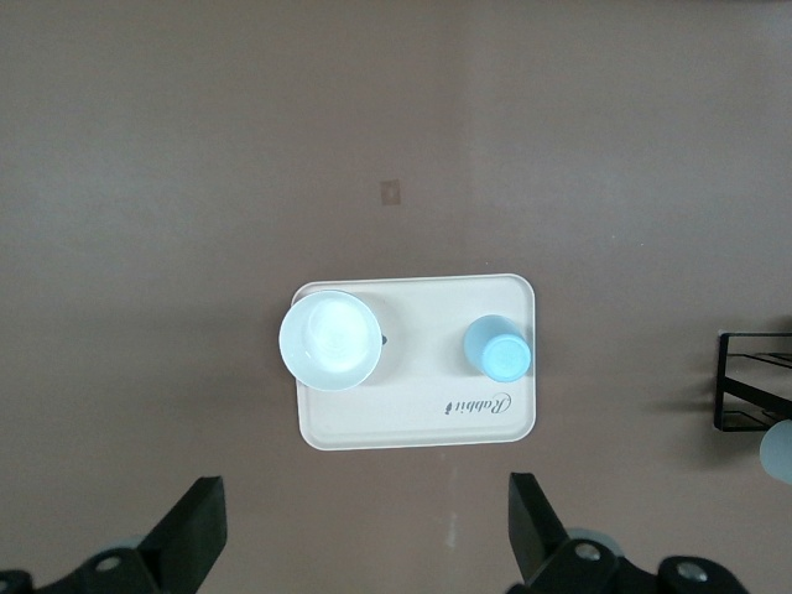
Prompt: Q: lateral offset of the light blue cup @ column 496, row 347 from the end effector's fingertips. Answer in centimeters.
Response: Right: 11.5 cm.

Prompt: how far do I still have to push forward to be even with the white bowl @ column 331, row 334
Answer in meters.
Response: 0.433 m.

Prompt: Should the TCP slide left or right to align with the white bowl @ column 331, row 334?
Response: Left.

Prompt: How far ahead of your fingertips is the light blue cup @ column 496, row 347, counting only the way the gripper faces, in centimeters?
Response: 35.6 cm.

